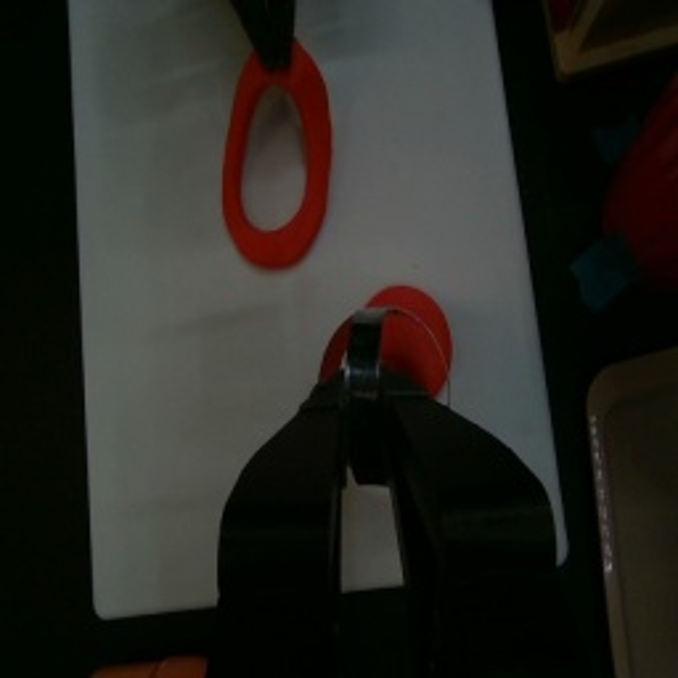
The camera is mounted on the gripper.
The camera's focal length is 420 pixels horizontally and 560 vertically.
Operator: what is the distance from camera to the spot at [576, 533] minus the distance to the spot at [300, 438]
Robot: Around 10.5 centimetres deeper.
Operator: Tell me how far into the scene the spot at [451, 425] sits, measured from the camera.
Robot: Maybe 9.8 centimetres.
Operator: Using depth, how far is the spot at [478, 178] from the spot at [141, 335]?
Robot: 19.8 centimetres
